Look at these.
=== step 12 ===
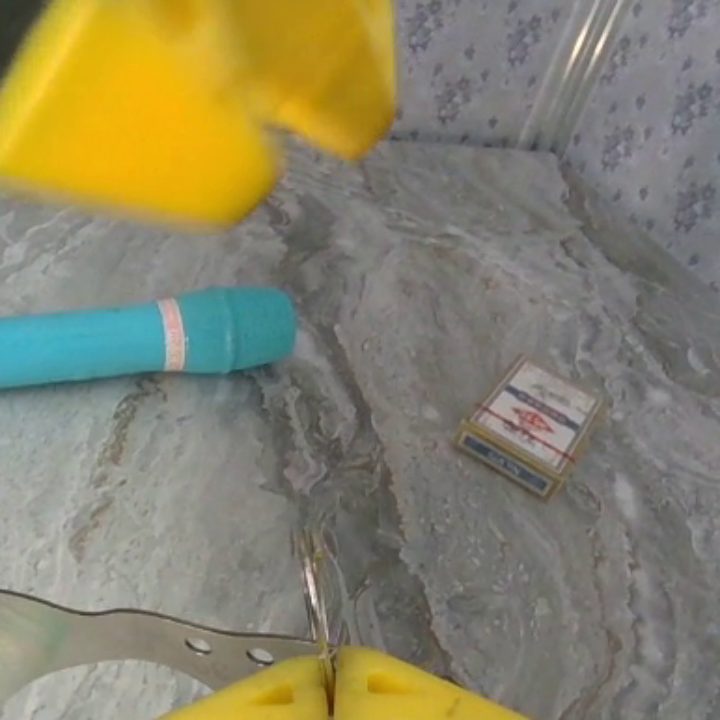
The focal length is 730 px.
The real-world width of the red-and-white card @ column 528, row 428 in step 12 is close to 5.6 cm.
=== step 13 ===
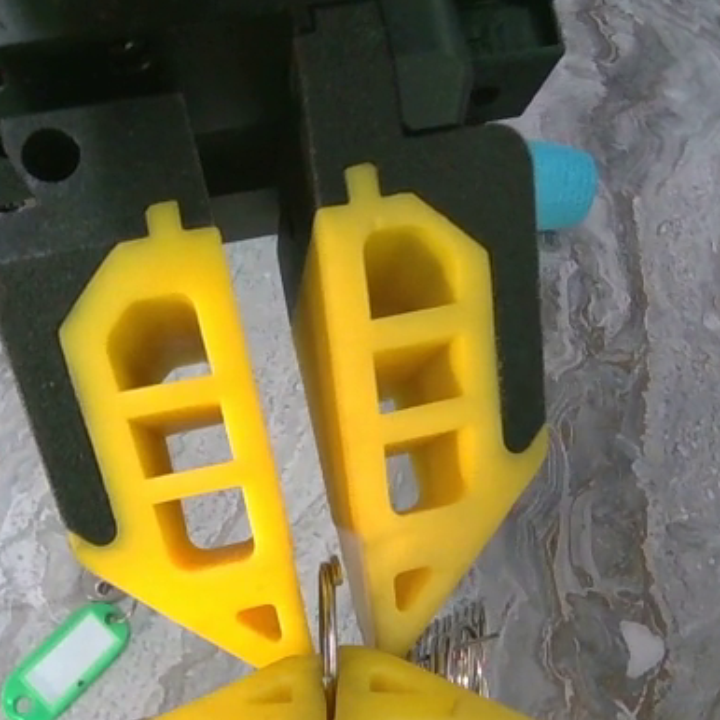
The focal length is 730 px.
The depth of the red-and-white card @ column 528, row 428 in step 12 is 38.8 cm.
